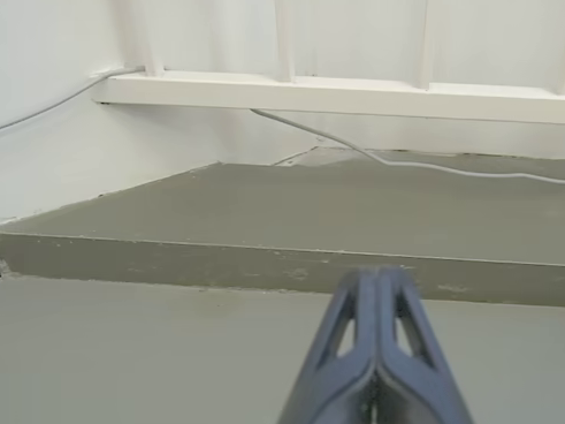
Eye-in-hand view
Between the spot at pixel 429,218 and the spot at pixel 513,376, the one more in the foreground is the spot at pixel 513,376.
Along the camera's viewing axis, the spot at pixel 306,244 is 79.5 centimetres out.
Relative to the camera, the spot at pixel 296,139 sits at a depth of 102.1 centimetres.
In this image, the depth of the spot at pixel 188,130 is roughly 96.3 centimetres.
Of the spot at pixel 563,403 and the spot at pixel 69,130, the camera is farther from the spot at pixel 69,130.
Straight-line distance, the spot at pixel 69,130 to the spot at pixel 563,403: 76.3 centimetres.
